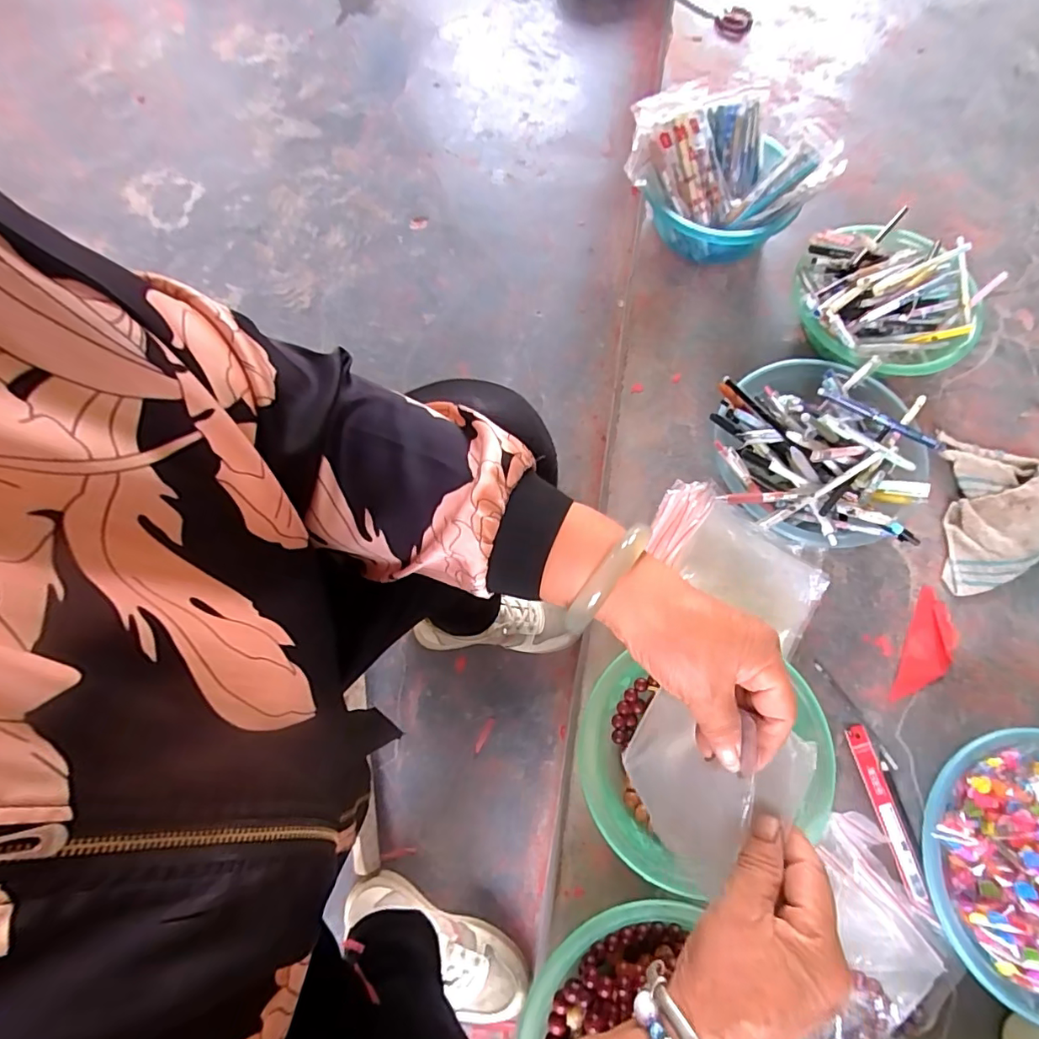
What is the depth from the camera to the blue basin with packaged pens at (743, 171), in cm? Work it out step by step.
Edge pixels: (625, 167), (845, 167)
Physical size across the line of sight ≈ 31.1 cm
Size in the image = 845 - 625 = 220 px
Focal length ≈ 520 px
Distance from the camera = focal length · physical size / size in the image = 520 · 31.1 / 220 = 73.5 cm
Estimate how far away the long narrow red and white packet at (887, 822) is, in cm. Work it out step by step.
Edge pixels: (855, 723), (925, 906)
Physical size across the line of sight ≈ 20.3 cm
Size in the image = √((925 - 855)² + (906 - 723)²) = 196 px
Distance from the camera = focal length · physical size / size in the image = 520 · 20.3 / 196 = 53.9 cm
